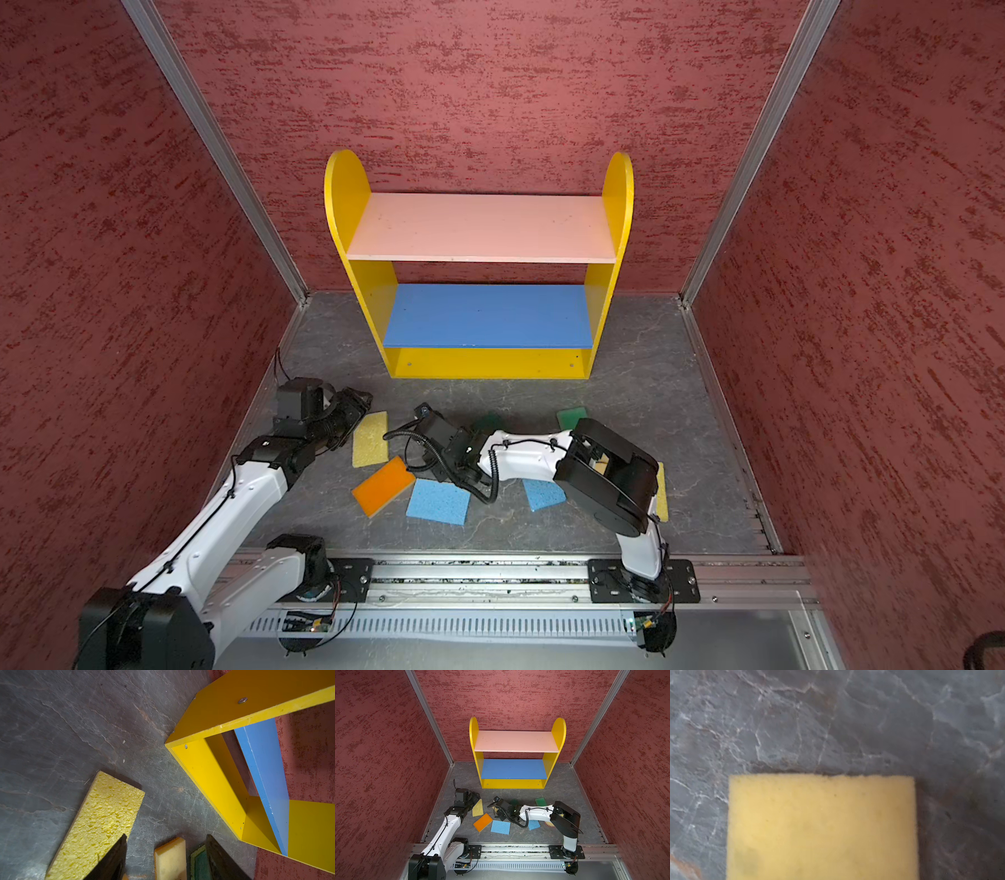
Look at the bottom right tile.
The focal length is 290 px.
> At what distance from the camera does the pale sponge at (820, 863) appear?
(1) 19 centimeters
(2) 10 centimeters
(2) 10 centimeters
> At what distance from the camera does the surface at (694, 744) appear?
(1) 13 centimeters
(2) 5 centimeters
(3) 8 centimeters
(1) 13 centimeters
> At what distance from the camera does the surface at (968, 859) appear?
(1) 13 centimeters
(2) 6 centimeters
(1) 13 centimeters
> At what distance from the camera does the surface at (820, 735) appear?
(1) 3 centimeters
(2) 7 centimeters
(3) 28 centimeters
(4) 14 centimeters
(4) 14 centimeters
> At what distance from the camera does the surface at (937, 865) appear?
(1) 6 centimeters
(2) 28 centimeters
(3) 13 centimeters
(3) 13 centimeters
